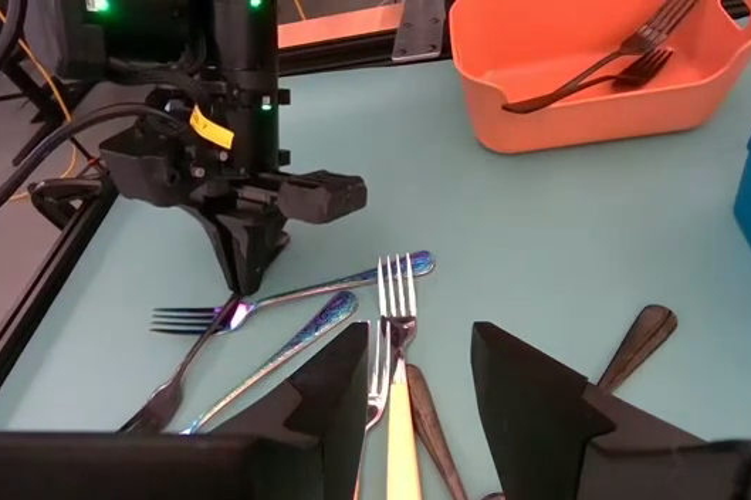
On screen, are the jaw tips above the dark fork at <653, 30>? No
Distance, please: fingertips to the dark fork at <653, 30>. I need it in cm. 40.7 centimetres
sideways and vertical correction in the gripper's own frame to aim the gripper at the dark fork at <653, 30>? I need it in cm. Right by 22.0 centimetres, up by 10.6 centimetres
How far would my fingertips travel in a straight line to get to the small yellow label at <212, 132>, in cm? 19.5 centimetres
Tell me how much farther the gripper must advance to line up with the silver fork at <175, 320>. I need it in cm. 21.5 centimetres
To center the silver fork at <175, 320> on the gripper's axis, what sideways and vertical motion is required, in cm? Left by 16.4 centimetres, down by 10.6 centimetres
